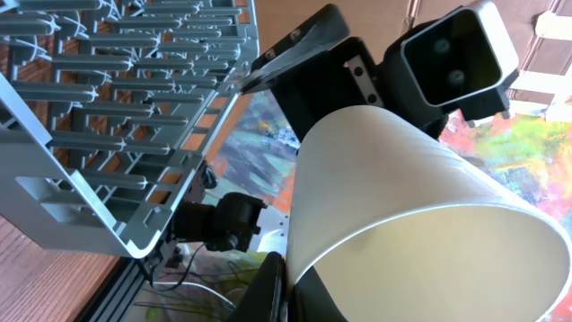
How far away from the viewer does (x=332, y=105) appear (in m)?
0.201

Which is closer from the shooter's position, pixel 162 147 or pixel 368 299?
pixel 368 299

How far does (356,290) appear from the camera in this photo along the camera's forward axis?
116mm

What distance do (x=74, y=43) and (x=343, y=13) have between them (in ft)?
2.041

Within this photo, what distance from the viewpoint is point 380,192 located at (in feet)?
0.233

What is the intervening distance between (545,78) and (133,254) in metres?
1.039

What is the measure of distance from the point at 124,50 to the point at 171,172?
0.514 ft

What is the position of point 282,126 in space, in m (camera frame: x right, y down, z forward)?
(-0.012, -0.117, 0.991)

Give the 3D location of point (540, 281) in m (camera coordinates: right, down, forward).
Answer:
(0.075, 0.035, 0.085)

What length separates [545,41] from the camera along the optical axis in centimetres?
73.5

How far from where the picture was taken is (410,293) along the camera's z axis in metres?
0.112

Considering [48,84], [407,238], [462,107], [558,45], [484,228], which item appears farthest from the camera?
[558,45]

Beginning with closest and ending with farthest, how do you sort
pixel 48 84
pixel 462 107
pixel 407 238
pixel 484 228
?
pixel 484 228 → pixel 407 238 → pixel 462 107 → pixel 48 84

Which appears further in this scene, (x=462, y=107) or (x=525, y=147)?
(x=525, y=147)

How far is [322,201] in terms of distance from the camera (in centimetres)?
8.1

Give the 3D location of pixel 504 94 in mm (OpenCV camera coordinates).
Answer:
(113, -34, 148)

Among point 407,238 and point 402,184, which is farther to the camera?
point 407,238

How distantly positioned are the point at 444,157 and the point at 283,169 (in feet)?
3.235

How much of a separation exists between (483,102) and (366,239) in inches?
3.90

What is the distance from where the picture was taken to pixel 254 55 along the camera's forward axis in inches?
23.97

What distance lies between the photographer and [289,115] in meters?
0.207

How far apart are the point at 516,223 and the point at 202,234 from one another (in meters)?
0.411

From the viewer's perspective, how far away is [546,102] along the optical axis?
2.672 ft
